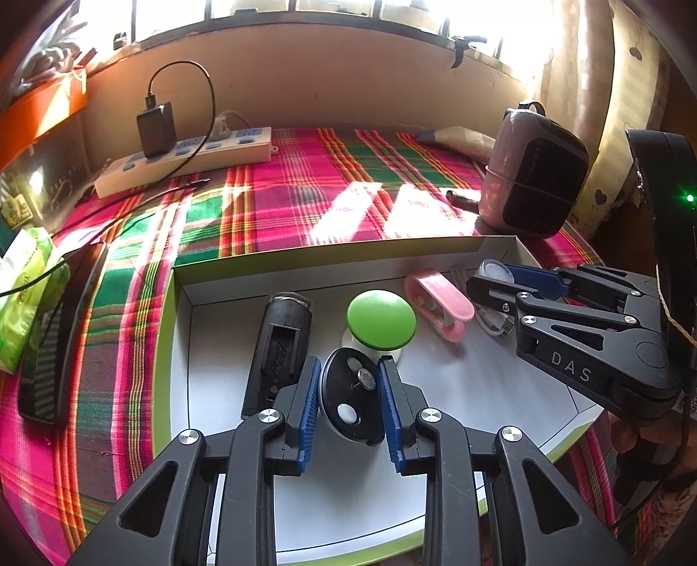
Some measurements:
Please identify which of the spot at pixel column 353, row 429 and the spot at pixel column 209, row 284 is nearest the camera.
Looks like the spot at pixel column 353, row 429.
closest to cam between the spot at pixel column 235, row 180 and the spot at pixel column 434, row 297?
The spot at pixel column 434, row 297 is in front.
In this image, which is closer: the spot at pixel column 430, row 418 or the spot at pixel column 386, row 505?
The nearer one is the spot at pixel column 430, row 418.
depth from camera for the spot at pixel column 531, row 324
Maybe 9.6 cm.
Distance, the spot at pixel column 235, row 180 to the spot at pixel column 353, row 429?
roughly 25.9 cm
